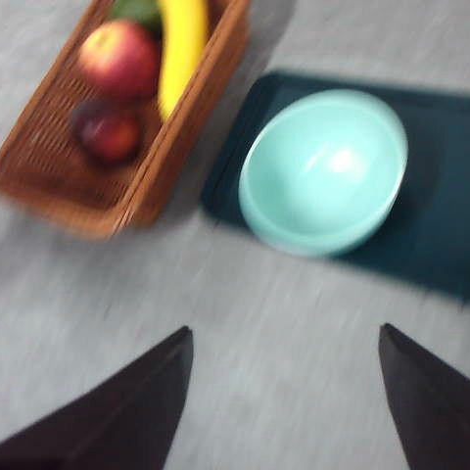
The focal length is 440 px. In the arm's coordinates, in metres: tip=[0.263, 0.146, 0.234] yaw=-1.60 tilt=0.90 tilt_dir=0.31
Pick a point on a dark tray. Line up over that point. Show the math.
Dark tray: pixel (453, 234)
Going straight down, the gripper lands at: (400, 407)
Error right in the image ≈ 0.052 m
Error up in the image ≈ 0.116 m
Image right, in the arm's axes = (cos(yaw), sin(yaw)) = (cos(-1.60), sin(-1.60)) = (-0.029, -1.000)
Image up, in the arm's axes = (-sin(yaw), cos(yaw)) = (1.000, -0.029)
Move = error right · image right + error up · image up = 0.052 · (-0.029, -1.000) + 0.116 · (1.000, -0.029) = (0.114, -0.055) m
Goal = tip + move = (0.263, 0.146) + (0.114, -0.055) = (0.377, 0.091) m
Distance to move = √(0.114² + (-0.055)²) = 0.127 m
Lined up to begin with (within 0.02 m)? 0.127 ≥ 0.02, so no
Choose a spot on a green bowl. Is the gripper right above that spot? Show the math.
Green bowl: pixel (322, 171)
Going straight down, the gripper lands at: (400, 407)
Error right in the image ≈ -0.042 m
Error up in the image ≈ 0.186 m
Image right, in the arm's axes = (cos(yaw), sin(yaw)) = (cos(-1.60), sin(-1.60)) = (-0.029, -1.000)
Image up, in the arm's axes = (-sin(yaw), cos(yaw)) = (1.000, -0.029)
Move = error right · image right + error up · image up = -0.042 · (-0.029, -1.000) + 0.186 · (1.000, -0.029) = (0.187, 0.037) m
Goal = tip + move = (0.263, 0.146) + (0.187, 0.037) = (0.450, 0.183) m
Distance to move = √(0.187² + 0.037²) = 0.191 m
Lined up (within 0.02 m)? 0.191 ≥ 0.02, so no
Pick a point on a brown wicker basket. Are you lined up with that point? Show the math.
Brown wicker basket: pixel (39, 170)
Going straight down, the gripper lands at: (400, 407)
Error right in the image ≈ -0.338 m
Error up in the image ≈ 0.234 m
Image right, in the arm's axes = (cos(yaw), sin(yaw)) = (cos(-1.60), sin(-1.60)) = (-0.029, -1.000)
Image up, in the arm's axes = (-sin(yaw), cos(yaw)) = (1.000, -0.029)
Move = error right · image right + error up · image up = -0.338 · (-0.029, -1.000) + 0.234 · (1.000, -0.029) = (0.244, 0.331) m
Goal = tip + move = (0.263, 0.146) + (0.244, 0.331) = (0.507, 0.477) m
Distance to move = √(0.244² + 0.331²) = 0.411 m
Lined up (within 0.02 m)? 0.411 ≥ 0.02, so no
